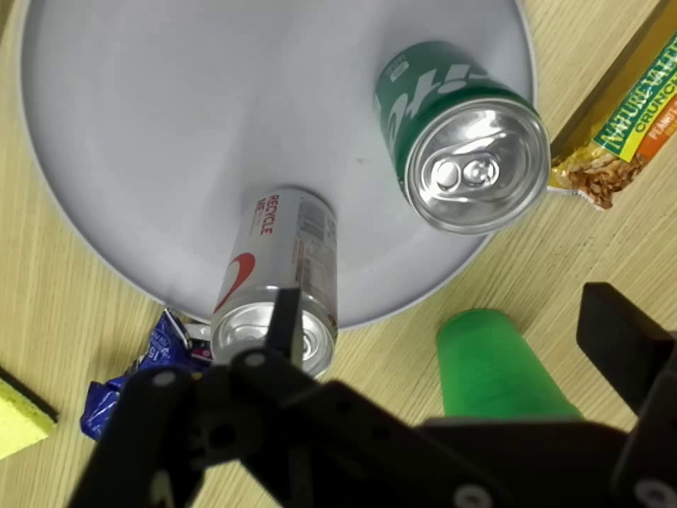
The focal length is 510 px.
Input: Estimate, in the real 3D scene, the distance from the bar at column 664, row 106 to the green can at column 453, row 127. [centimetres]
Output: Around 15.1 centimetres
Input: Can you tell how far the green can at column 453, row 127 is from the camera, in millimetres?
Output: Around 177 millimetres
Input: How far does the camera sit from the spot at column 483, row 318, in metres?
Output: Around 0.345 metres
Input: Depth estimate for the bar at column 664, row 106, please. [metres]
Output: Around 0.257 metres
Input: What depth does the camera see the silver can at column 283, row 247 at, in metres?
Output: Around 0.243 metres
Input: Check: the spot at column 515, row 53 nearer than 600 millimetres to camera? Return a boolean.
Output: True
